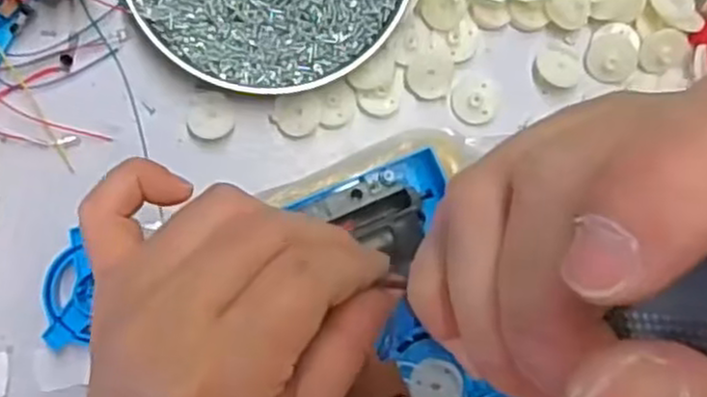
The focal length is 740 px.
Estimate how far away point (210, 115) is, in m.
0.351
